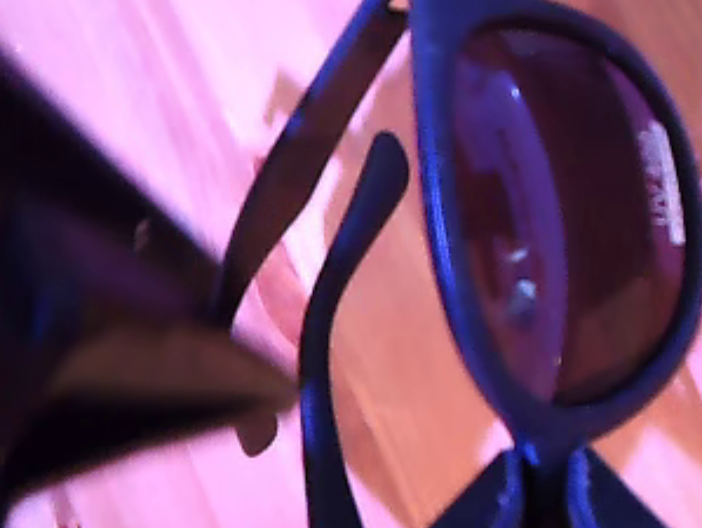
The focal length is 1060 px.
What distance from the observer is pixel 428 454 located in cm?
31.1

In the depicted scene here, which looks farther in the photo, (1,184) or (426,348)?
(426,348)

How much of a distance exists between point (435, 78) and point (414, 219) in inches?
6.75

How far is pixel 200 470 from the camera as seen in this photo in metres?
0.40

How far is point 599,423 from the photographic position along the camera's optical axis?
0.13 m

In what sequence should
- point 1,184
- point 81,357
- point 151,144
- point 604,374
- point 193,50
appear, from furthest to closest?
point 151,144, point 193,50, point 1,184, point 81,357, point 604,374

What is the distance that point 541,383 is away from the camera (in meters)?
0.13

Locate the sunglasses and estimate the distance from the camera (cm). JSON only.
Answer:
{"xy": [564, 217], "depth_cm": 14.0}

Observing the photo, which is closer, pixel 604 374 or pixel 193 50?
pixel 604 374

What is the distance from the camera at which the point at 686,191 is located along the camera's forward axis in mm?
145

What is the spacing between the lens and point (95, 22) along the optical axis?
0.39 metres

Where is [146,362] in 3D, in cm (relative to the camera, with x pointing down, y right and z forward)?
(1.6, -3.4, 18.5)

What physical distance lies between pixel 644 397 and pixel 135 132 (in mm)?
285

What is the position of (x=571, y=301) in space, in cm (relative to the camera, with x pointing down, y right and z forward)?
(0.5, 2.9, 13.7)

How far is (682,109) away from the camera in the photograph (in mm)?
231

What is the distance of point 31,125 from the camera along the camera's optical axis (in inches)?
8.30
